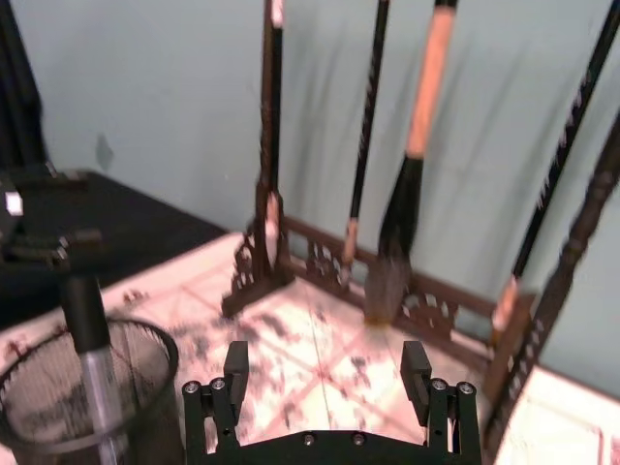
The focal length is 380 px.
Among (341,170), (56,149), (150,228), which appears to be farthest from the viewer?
(56,149)

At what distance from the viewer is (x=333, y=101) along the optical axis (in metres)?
0.42

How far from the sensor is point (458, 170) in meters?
0.38

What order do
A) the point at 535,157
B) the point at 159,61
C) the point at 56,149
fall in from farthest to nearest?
the point at 56,149, the point at 159,61, the point at 535,157

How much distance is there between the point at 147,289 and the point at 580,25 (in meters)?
0.53

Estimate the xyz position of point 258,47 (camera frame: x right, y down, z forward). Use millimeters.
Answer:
(-61, -228, 469)

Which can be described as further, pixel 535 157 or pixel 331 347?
pixel 331 347

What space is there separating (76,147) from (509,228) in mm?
931

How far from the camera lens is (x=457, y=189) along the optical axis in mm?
393

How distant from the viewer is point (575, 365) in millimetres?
398

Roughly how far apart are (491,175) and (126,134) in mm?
657

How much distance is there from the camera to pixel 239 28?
0.48m

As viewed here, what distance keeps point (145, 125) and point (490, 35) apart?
0.57 metres

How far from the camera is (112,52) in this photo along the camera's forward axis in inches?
25.78

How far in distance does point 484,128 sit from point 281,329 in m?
0.30

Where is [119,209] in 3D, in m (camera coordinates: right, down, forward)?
(-0.339, -0.041, 0.683)

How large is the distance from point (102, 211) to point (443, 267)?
0.58 metres

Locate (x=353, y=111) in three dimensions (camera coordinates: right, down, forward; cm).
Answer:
(4.9, -13.2, 41.7)

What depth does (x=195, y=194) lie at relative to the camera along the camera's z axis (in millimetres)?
676

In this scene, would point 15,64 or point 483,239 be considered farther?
point 15,64

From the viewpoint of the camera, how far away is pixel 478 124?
1.170ft

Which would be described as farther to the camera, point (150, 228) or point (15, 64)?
point (15, 64)

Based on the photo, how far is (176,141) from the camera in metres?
0.65
